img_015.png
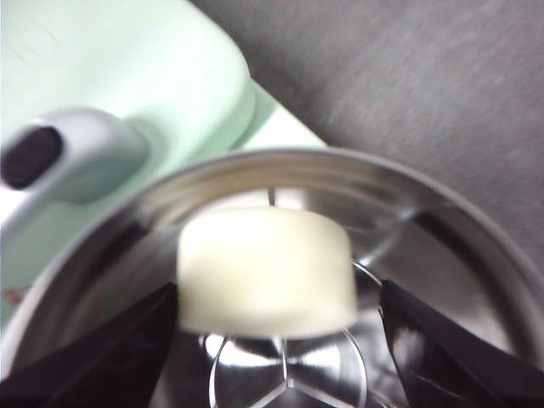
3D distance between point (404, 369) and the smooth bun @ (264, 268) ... 4.6 centimeters
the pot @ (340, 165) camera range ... 10.8 centimeters
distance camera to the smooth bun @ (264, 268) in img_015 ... 10.8 centimeters
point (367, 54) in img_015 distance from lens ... 26.1 centimeters
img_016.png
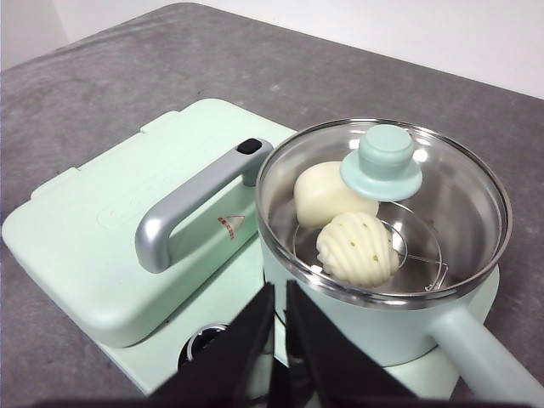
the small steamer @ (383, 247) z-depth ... 24.8 centimeters
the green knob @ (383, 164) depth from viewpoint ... 21.4 centimeters
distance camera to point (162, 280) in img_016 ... 26.9 centimeters
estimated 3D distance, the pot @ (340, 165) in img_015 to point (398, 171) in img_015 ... 1.6 centimeters
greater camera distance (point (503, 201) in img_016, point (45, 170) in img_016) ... Point (45, 170) in img_016
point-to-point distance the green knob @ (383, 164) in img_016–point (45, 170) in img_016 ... 44.5 centimeters
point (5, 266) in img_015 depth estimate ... 14.5 centimeters
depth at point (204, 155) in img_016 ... 36.6 centimeters
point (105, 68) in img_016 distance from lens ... 66.9 centimeters
